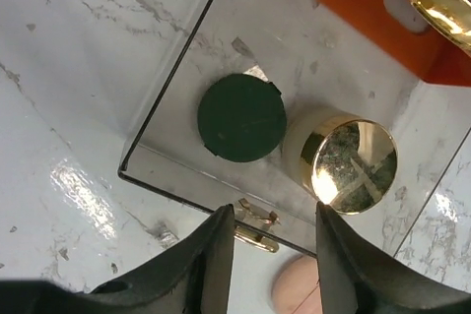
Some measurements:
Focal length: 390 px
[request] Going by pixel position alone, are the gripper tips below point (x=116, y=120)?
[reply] Yes
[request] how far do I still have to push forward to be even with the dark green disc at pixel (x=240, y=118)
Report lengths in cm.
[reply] 8.5 cm
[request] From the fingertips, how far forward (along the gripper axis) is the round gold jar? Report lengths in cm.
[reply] 5.8 cm
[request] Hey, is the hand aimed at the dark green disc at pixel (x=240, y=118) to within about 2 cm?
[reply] No
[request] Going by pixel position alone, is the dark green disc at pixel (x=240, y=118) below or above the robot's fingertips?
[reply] Above
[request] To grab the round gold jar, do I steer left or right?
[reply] Right
